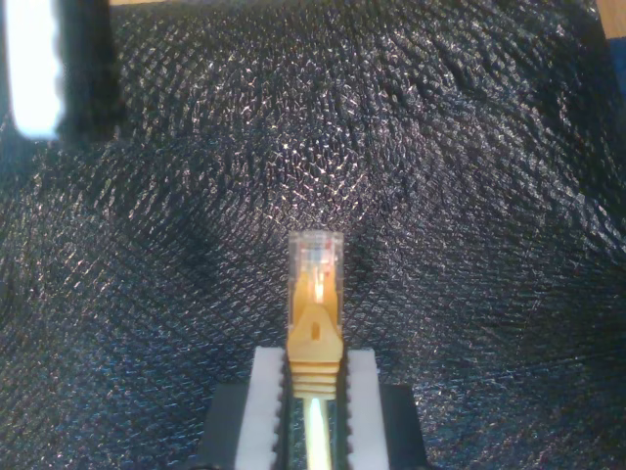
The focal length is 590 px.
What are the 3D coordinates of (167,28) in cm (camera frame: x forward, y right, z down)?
(49.2, -12.5, -16.7)

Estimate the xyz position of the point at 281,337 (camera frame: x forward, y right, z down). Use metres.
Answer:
(0.419, -0.027, 0.073)

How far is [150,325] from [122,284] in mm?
37

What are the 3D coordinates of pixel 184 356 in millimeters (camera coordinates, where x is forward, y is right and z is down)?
(415, -94, 86)

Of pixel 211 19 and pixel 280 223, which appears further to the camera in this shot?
pixel 211 19

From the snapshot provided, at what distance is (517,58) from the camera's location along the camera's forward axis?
19.20 inches

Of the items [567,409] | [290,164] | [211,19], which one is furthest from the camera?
[211,19]

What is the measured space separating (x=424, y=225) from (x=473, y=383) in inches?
4.61

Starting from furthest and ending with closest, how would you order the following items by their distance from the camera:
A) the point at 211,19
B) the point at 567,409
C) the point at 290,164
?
the point at 211,19, the point at 290,164, the point at 567,409

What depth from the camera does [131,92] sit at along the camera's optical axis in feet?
1.56

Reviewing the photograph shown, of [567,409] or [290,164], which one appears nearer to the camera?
[567,409]

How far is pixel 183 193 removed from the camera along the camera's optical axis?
45.1 cm

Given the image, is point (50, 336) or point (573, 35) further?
point (573, 35)

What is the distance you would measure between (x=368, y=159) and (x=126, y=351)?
0.23m

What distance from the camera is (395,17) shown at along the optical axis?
50.1 centimetres

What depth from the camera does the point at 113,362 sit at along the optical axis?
415mm

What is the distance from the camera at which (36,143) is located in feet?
1.52

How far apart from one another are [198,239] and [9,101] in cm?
19.1

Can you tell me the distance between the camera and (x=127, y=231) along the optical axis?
44.3cm

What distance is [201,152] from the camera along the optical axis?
46.1 centimetres

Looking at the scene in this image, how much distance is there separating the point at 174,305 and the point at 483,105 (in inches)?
11.14

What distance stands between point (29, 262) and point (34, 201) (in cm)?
4.7

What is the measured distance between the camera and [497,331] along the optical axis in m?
0.42
